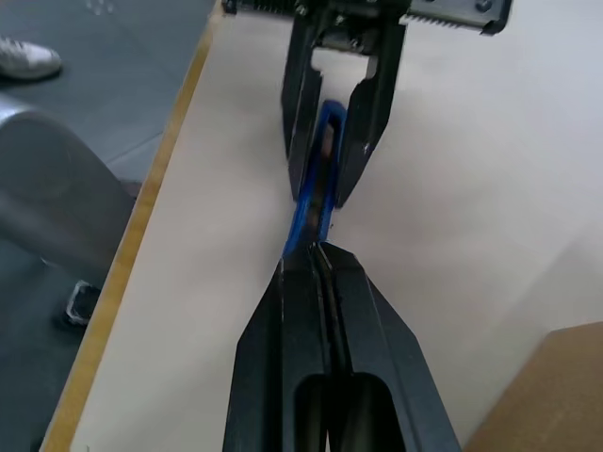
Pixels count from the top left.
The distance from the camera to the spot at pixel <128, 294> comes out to 11.7 cm.
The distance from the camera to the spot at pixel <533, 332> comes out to 14.6 cm.
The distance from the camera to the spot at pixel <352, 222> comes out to 14.4 cm.
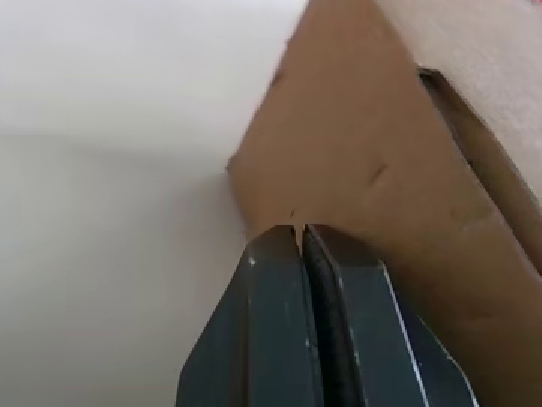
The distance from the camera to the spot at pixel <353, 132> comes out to 9.9 cm.
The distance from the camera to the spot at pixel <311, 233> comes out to 9.2 cm.
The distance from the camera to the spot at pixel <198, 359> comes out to 6.6 cm.
